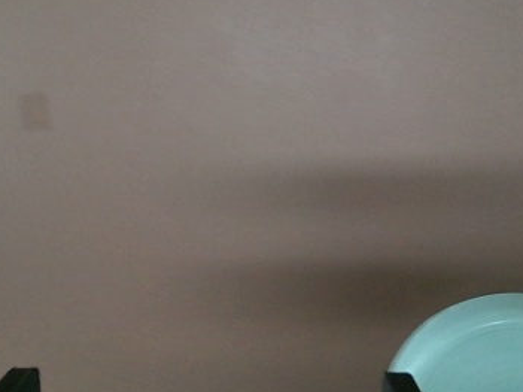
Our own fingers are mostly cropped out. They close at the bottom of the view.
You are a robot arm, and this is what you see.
tool tip to the round pale mint-green plate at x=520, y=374 along axis (centimetres): 21.3
lateral correction for the round pale mint-green plate (centimetres): 19.2 right
